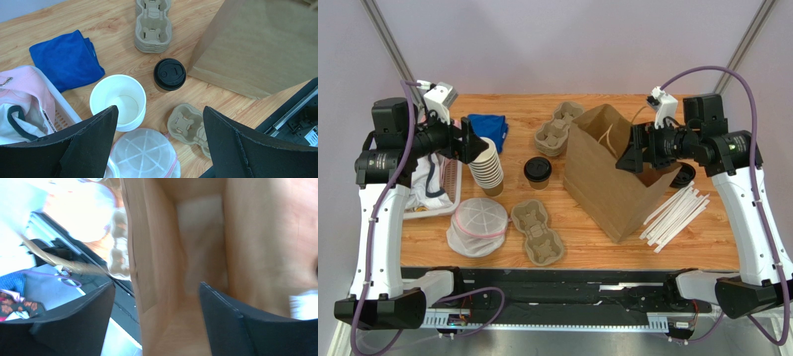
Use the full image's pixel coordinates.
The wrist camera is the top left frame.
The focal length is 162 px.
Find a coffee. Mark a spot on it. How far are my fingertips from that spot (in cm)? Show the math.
Where the fingertips would meet: pixel (160, 111), depth ≈ 14.9 cm
Coffee: pixel (169, 74), depth ≈ 41.7 cm
Forward = object depth − fingertip depth = 41.7 − 14.9 = 26.8 cm
Right of the fingertips ≈ 2.3 cm
Down from the fingertips ≈ -6.1 cm
Total distance = √(forward² + right² + down²) = √(26.8² + 2.3² + (-6.1)²) = 27.6 cm
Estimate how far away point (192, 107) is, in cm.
46.7
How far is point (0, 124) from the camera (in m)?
0.368
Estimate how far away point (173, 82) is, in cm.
41.2
